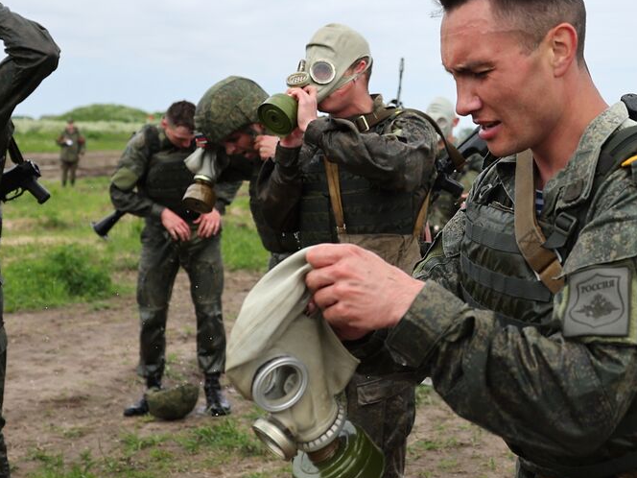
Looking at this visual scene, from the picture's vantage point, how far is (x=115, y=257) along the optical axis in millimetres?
13790

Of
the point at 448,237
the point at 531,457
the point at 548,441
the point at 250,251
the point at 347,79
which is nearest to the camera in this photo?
the point at 548,441

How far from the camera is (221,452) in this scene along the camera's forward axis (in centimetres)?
649

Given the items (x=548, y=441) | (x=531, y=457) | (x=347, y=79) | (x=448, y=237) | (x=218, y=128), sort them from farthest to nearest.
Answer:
1. (x=218, y=128)
2. (x=347, y=79)
3. (x=448, y=237)
4. (x=531, y=457)
5. (x=548, y=441)

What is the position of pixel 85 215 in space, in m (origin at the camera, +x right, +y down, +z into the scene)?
(-4.79, -0.47, 19.11)

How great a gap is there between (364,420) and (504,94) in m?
2.28

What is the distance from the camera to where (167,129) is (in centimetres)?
763

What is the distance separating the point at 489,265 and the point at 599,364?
59cm

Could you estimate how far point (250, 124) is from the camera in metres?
5.34

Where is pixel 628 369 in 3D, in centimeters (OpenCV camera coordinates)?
(59, 25, 170)

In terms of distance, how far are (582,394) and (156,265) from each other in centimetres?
636

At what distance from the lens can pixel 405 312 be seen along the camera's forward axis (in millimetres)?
1798

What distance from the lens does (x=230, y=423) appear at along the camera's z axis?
23.4 feet

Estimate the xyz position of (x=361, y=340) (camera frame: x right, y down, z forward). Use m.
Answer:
(0.10, 0.23, 2.02)

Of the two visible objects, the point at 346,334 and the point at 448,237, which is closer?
the point at 346,334

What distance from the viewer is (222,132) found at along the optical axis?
212 inches

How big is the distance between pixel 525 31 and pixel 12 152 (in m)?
3.53

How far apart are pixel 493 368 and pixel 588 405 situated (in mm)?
191

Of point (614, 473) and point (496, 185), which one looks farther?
point (496, 185)

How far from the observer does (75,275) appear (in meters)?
11.9

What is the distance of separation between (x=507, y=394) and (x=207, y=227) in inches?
233

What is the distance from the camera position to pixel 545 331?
1921 millimetres

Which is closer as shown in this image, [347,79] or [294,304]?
[294,304]
